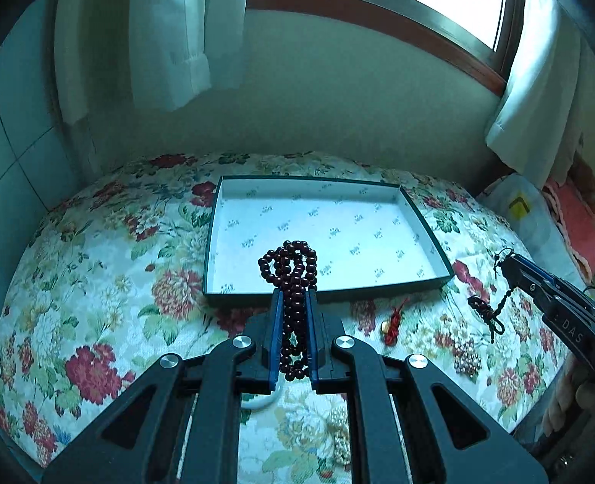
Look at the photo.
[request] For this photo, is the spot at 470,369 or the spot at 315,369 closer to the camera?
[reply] spot at 315,369
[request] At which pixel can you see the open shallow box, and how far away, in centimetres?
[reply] 325,229, 35.5 cm
